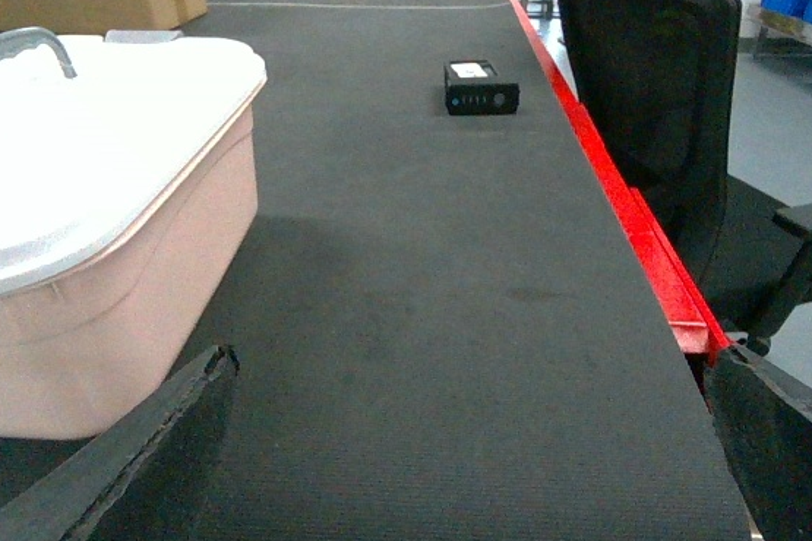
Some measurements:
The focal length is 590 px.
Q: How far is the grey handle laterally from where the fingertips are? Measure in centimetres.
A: Left by 26.1 cm
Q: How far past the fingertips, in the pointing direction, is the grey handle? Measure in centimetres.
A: 27.8 cm
